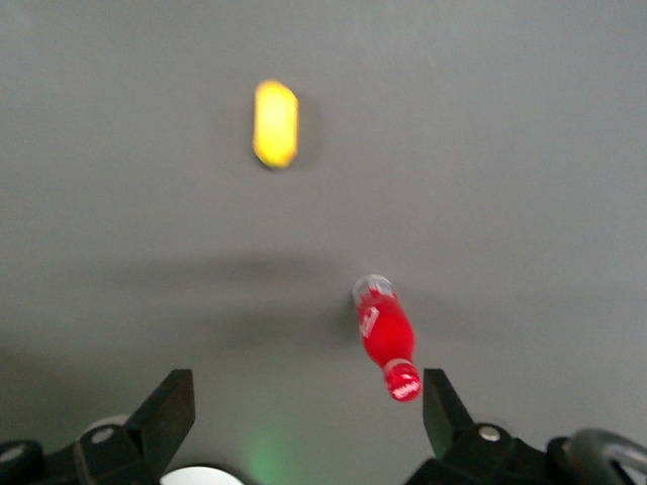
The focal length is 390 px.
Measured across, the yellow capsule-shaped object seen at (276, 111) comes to 0.043 m.
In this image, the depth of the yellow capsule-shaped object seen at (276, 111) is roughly 0.381 m.
